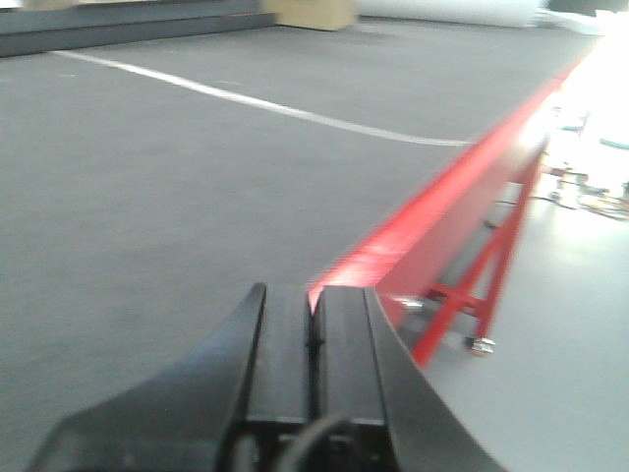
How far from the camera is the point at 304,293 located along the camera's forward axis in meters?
0.118

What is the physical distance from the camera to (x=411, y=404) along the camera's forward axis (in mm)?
80

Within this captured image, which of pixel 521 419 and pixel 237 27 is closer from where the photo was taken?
pixel 521 419

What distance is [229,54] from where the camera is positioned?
1.121 meters

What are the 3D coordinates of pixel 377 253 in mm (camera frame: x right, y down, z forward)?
(59, 31, 383)

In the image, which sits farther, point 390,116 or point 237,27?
point 237,27

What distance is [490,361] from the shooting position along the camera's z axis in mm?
1407

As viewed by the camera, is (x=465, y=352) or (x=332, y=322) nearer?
(x=332, y=322)

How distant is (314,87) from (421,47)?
22.32 inches

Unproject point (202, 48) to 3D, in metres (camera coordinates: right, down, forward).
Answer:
(-0.239, -0.395, 1.174)

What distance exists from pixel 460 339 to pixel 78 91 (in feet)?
4.038

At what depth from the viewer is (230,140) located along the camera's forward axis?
1.992ft

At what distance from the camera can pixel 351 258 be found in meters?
0.378

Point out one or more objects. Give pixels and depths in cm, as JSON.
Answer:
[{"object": "grey tabletop", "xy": [147, 177], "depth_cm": 50.1}]

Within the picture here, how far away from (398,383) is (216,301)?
0.828ft

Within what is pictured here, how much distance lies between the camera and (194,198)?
464 mm

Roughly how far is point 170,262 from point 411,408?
30.8 centimetres

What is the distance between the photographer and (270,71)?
3.204 feet
